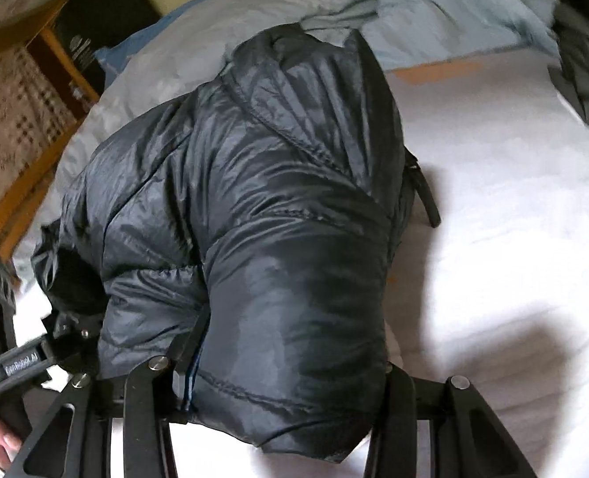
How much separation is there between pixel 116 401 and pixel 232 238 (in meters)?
0.065

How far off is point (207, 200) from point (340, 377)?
0.253 ft

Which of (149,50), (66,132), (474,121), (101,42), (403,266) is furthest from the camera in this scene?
(66,132)

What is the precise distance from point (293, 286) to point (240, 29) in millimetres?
584

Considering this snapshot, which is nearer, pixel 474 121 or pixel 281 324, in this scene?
pixel 281 324

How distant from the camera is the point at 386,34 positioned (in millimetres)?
290

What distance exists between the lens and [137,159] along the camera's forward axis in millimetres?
112

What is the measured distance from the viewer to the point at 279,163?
0.086 metres

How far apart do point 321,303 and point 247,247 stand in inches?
1.10

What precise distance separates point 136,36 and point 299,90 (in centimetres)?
112.4

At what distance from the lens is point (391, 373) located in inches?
2.88

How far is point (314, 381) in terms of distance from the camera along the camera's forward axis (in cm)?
5.6

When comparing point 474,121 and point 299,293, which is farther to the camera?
point 474,121

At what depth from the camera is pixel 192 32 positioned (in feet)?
1.543

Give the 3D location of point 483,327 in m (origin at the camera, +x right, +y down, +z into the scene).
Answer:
(0.090, 0.040, 0.100)

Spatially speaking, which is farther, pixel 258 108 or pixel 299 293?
pixel 258 108

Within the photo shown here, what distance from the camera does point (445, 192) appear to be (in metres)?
0.153

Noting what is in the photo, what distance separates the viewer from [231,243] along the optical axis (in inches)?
3.31

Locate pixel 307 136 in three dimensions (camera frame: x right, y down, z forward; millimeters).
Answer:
(5, -34, 87)

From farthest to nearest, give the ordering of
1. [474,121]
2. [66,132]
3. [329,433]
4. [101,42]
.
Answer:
[66,132], [101,42], [474,121], [329,433]

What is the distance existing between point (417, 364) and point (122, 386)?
11.8 cm

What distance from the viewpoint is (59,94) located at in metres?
0.755

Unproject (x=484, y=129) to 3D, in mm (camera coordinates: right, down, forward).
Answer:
(158, -89, 170)
